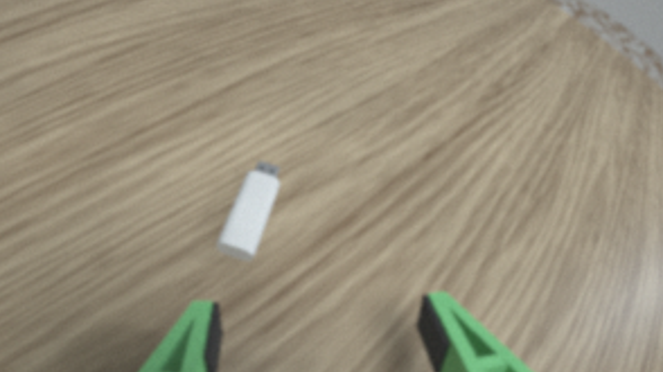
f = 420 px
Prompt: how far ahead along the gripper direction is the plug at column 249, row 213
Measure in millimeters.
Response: 34

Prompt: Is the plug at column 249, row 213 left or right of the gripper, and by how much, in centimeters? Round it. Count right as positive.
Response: -2

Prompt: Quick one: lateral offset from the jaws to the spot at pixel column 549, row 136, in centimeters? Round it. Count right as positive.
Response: 14

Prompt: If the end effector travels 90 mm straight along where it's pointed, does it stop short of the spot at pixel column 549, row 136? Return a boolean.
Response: true

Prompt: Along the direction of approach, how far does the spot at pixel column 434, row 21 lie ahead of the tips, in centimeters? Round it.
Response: 20

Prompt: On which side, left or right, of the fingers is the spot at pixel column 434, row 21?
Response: right

